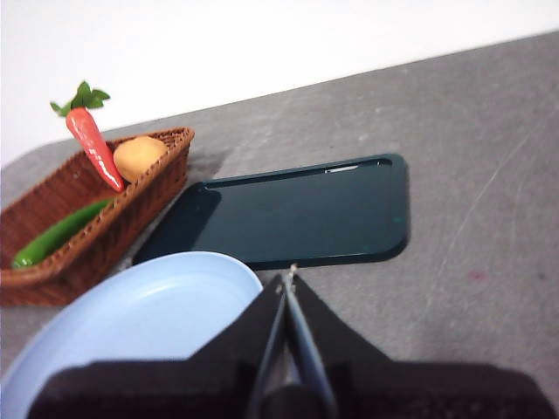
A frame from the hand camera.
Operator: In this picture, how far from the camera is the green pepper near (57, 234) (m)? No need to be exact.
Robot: 0.42
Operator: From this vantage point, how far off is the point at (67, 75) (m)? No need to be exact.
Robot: 0.81
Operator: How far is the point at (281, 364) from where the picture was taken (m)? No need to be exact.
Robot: 0.11
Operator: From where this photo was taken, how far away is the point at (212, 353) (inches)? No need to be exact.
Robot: 3
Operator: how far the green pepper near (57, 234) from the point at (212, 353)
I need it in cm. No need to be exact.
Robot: 41
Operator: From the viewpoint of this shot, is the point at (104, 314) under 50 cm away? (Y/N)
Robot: Y
